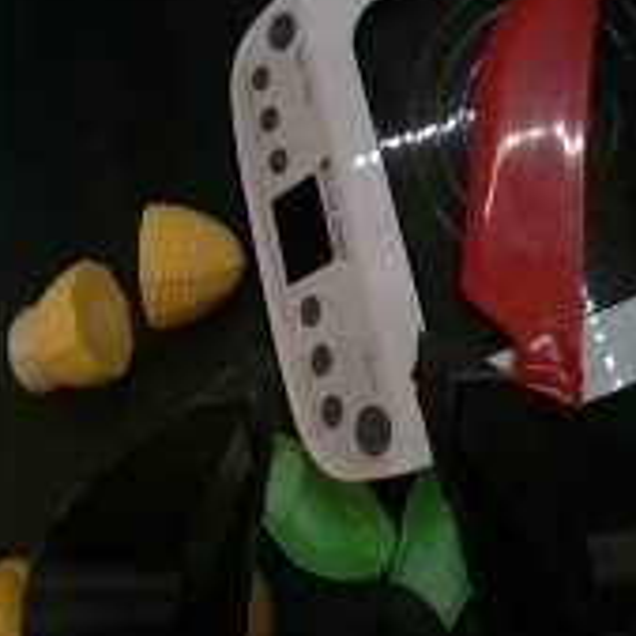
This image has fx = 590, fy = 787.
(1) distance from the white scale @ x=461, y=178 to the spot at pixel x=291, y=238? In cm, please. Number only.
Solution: 6.3
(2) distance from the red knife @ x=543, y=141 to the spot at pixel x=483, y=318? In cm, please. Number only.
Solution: 4.7
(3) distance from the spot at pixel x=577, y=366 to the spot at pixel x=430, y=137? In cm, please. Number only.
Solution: 7.9
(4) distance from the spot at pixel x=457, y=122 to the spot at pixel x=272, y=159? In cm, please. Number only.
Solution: 7.0
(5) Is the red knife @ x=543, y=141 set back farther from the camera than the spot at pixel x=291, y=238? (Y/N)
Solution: N
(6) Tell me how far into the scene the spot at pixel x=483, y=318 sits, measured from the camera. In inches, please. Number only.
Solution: 7.7
